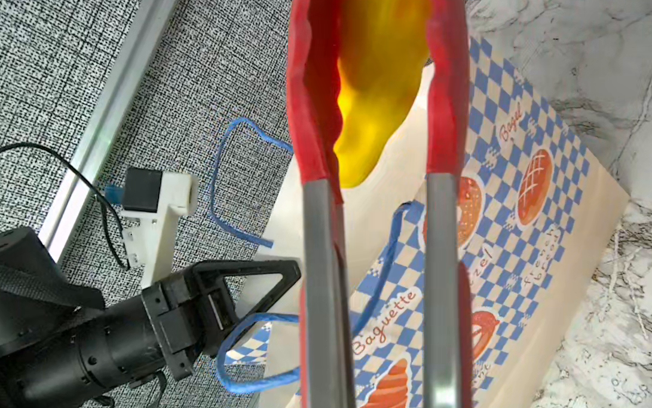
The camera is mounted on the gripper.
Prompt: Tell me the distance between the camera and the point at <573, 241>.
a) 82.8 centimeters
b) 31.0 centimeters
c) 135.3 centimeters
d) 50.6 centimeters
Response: b)

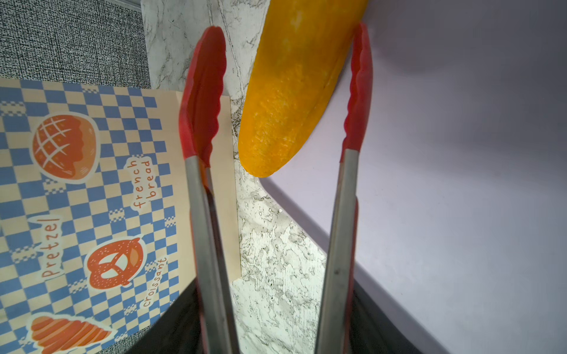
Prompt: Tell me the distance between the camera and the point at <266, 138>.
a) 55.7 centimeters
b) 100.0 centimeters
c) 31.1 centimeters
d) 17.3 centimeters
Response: d)

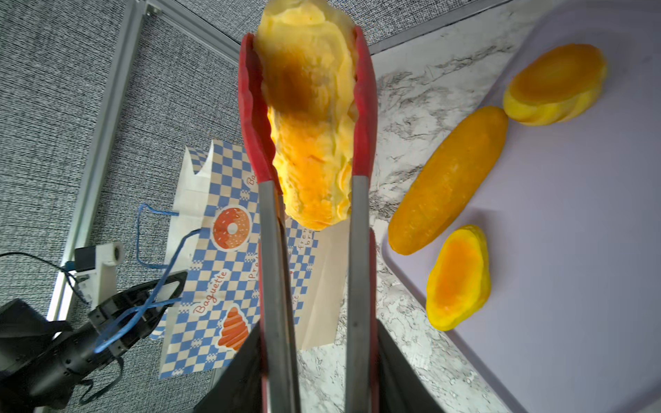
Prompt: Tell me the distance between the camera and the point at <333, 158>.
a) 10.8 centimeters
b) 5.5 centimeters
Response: a)

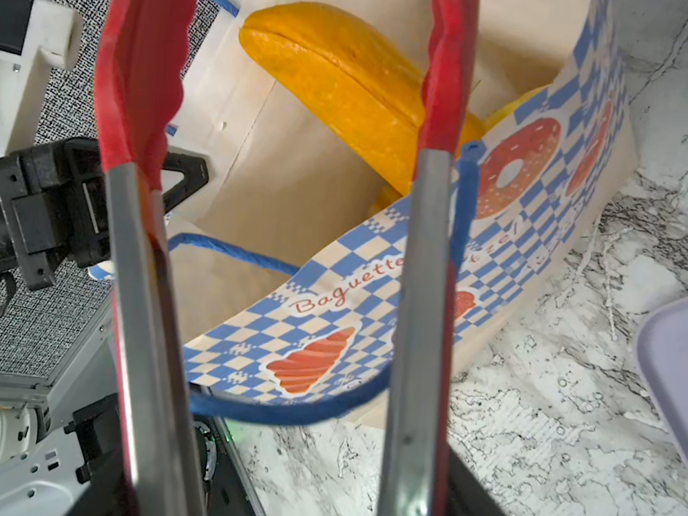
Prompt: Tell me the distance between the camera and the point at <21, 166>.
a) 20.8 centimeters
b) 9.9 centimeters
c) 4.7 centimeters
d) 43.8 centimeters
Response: a)

